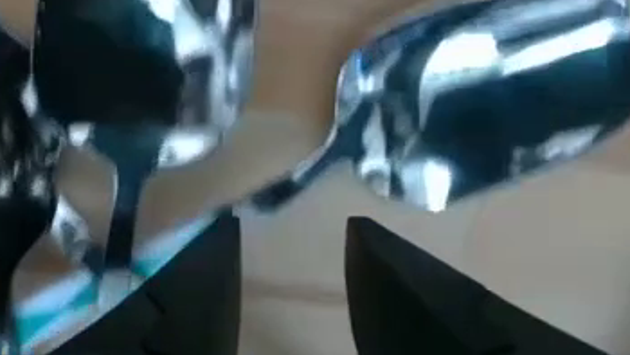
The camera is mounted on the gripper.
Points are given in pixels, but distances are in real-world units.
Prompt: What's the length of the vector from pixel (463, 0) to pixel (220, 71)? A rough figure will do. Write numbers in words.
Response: Fifty millimetres

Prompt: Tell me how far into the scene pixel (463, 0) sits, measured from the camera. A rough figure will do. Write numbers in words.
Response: One hundred fourteen millimetres

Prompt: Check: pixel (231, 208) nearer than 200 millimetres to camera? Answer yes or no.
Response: Yes

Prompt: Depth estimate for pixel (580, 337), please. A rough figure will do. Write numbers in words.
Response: One hundred seventy-two millimetres

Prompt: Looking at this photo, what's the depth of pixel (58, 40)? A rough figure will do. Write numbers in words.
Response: Eighty-nine millimetres

